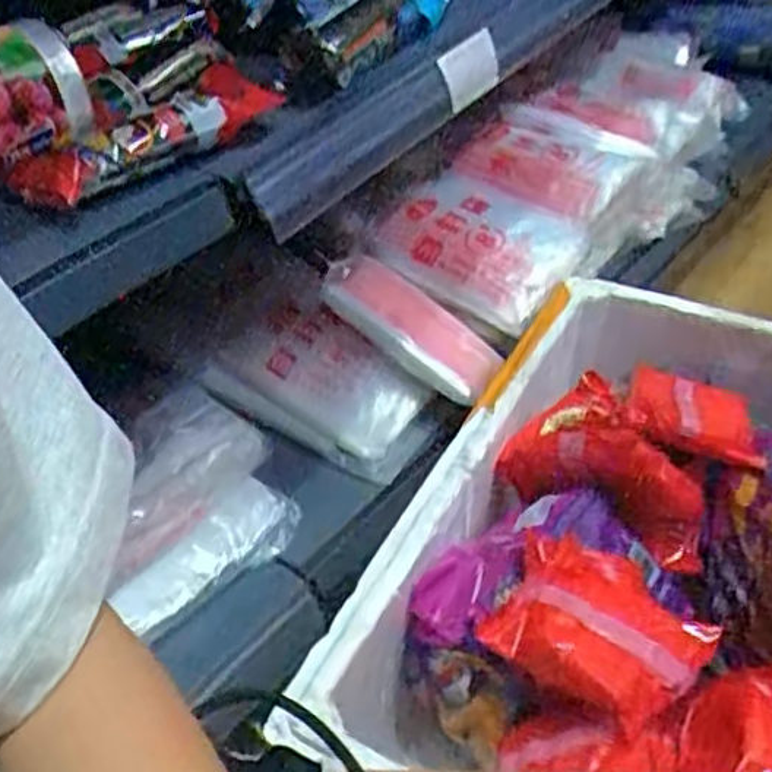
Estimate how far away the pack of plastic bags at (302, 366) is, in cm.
87.6
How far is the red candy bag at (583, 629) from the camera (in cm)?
61.2
